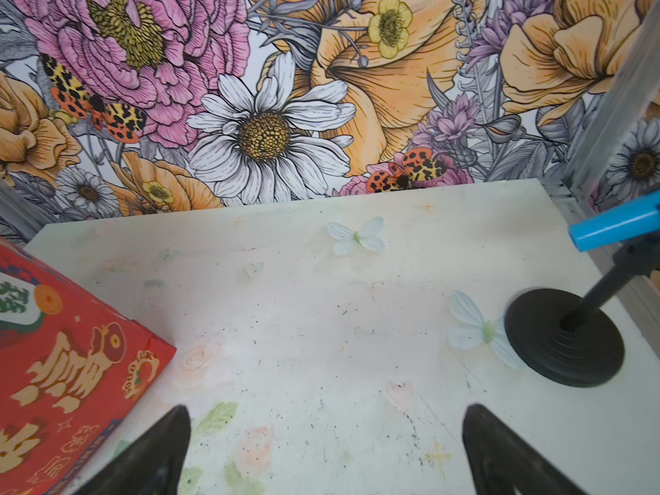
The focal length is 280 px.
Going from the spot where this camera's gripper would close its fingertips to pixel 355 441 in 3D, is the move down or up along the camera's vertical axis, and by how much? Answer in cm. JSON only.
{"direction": "down", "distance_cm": 14.4}

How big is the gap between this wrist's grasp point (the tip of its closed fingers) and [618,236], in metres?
0.258

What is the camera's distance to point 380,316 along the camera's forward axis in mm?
387

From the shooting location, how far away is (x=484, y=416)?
80 millimetres

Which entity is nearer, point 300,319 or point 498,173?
point 300,319

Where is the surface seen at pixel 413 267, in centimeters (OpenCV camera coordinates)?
(13.0, 3.1, 43.4)

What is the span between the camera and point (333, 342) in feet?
1.220

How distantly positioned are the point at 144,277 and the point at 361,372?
1.404 feet

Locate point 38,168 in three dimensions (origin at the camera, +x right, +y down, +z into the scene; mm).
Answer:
(-619, -155, 591)

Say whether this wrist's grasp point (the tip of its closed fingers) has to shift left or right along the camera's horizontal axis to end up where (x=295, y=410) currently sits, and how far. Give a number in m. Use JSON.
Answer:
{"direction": "left", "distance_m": 0.039}

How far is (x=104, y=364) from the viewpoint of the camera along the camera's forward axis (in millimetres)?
280

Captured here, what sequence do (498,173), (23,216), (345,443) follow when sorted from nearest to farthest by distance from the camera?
(345,443), (498,173), (23,216)

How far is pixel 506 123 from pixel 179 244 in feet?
2.080

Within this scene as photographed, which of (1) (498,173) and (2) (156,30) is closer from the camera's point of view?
(2) (156,30)

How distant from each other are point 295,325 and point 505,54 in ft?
1.558

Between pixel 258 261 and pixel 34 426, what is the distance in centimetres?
31.6

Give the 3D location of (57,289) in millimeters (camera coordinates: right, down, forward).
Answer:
(-247, 36, 247)

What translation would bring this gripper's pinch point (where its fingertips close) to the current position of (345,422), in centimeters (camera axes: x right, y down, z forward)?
(2.0, 13.3, 21.6)

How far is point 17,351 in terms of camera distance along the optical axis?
0.674 ft

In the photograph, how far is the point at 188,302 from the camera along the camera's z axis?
45.4 cm

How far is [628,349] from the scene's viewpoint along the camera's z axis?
0.316m

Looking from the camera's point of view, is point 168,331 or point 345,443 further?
point 168,331

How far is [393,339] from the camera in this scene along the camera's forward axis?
36.3cm

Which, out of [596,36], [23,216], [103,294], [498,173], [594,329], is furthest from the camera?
[23,216]

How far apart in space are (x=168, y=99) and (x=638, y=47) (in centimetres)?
69.8

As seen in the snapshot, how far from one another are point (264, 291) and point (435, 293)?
0.861ft

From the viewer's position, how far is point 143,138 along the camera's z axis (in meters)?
0.530
